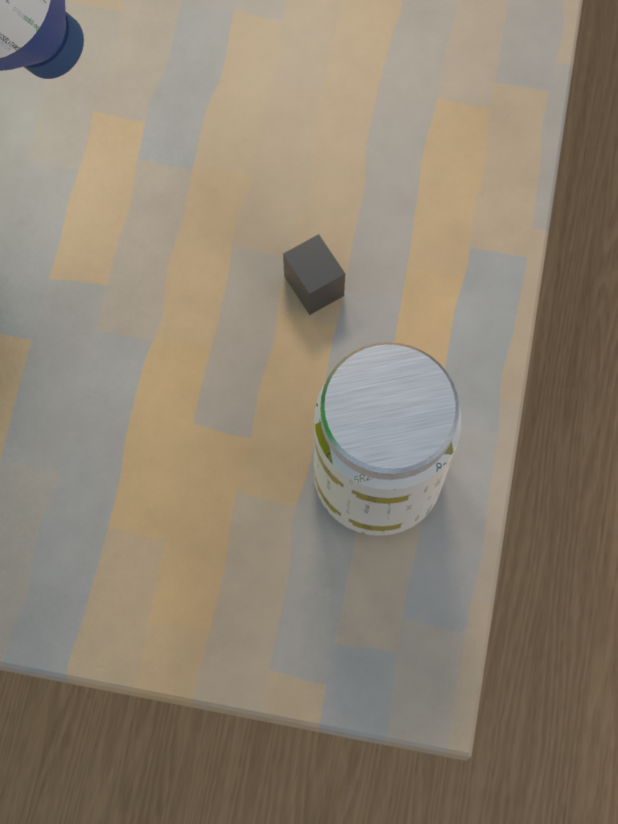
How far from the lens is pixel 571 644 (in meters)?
1.361

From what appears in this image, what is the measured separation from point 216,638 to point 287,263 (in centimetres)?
21.9

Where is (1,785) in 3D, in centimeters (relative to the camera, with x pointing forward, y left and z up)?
(131.8, 30.6, -37.1)

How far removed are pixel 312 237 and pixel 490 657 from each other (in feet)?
2.311

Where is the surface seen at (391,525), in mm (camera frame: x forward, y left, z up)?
(724, -45, -62)

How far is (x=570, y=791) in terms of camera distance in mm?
1315

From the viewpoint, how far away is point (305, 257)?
2.532 feet

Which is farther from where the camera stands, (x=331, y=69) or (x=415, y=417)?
(x=331, y=69)

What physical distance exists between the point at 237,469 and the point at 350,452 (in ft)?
0.464

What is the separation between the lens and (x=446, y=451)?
0.655m

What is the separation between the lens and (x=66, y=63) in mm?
568

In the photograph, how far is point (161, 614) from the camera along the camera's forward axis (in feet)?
2.420

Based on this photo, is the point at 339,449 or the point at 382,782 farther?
the point at 382,782

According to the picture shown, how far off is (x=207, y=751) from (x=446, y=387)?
78.4cm

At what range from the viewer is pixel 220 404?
77.7 cm

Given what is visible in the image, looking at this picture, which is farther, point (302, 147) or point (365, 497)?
point (302, 147)

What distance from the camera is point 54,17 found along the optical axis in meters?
0.531
